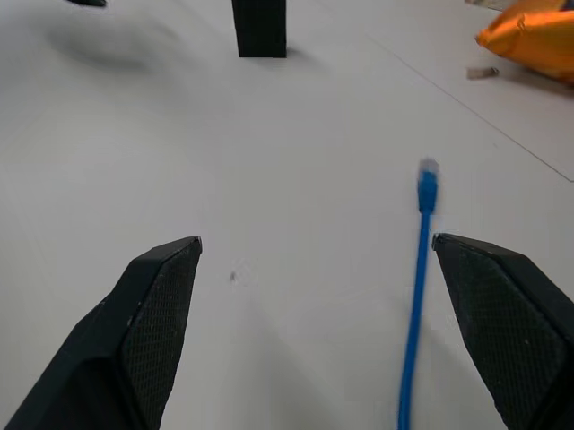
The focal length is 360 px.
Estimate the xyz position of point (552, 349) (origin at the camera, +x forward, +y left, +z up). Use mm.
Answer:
(58, -45, -23)

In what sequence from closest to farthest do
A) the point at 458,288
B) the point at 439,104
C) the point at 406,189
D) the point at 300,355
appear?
the point at 458,288, the point at 300,355, the point at 406,189, the point at 439,104

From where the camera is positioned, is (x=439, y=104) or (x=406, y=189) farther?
(x=439, y=104)

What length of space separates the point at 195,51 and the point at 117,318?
331 millimetres

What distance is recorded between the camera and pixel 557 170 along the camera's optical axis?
0.248m

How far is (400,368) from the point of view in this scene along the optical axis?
0.495 ft

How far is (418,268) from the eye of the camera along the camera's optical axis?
18.9 centimetres

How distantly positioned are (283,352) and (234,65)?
26.7 cm

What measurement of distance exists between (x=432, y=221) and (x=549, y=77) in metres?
0.232

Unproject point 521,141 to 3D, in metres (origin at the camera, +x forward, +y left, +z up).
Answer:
(0.268, -0.183, 0.057)

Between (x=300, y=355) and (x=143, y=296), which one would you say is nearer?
(x=143, y=296)

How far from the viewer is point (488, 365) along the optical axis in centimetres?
7.5

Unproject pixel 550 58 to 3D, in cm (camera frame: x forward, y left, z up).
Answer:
(29.0, -22.2, 13.0)

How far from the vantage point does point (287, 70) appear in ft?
1.055

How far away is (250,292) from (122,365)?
0.384 ft

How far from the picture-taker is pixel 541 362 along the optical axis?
0.199ft

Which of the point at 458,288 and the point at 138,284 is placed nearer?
the point at 138,284

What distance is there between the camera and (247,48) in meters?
0.327

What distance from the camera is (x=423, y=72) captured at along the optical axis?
0.326m

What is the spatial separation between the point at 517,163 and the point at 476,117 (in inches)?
2.19

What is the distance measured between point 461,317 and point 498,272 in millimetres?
20

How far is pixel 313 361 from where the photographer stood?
0.490 feet

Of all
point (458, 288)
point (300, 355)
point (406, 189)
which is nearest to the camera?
point (458, 288)
